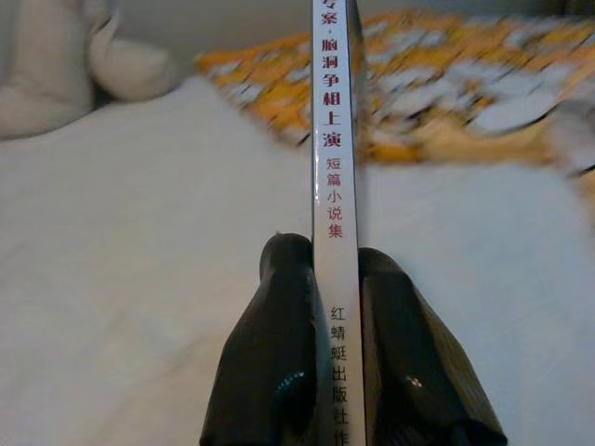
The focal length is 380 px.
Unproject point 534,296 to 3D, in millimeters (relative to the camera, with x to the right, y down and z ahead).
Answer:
(167, 52, 270)

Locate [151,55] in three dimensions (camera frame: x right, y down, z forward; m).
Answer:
(-0.360, -0.408, 0.914)

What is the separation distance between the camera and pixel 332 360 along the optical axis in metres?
0.07

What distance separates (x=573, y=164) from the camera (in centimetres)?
38.0

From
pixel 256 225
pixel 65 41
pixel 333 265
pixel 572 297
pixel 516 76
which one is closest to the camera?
pixel 333 265

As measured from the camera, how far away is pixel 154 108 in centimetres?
87.0

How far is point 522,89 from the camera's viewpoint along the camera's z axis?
1.768 feet

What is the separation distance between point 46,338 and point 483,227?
399 millimetres

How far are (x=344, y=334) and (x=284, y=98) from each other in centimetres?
68.3

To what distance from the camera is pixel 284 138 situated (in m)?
0.57

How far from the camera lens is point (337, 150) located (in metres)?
0.09

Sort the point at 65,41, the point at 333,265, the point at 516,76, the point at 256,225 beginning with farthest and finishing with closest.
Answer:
the point at 65,41 → the point at 516,76 → the point at 256,225 → the point at 333,265

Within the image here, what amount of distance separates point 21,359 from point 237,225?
22.3 cm

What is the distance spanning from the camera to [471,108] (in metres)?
0.48

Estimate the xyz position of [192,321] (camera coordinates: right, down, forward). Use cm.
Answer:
(-8.8, 8.1, 31.3)

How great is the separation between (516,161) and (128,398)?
1.408ft

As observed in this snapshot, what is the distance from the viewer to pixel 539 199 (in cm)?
35.3

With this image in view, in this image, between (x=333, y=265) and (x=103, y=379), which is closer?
(x=333, y=265)

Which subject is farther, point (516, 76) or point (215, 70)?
point (215, 70)

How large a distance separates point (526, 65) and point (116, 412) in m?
0.72

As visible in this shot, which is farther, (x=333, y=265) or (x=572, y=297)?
(x=572, y=297)

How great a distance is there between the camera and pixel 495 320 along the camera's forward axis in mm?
261

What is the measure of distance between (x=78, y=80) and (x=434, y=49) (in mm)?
824
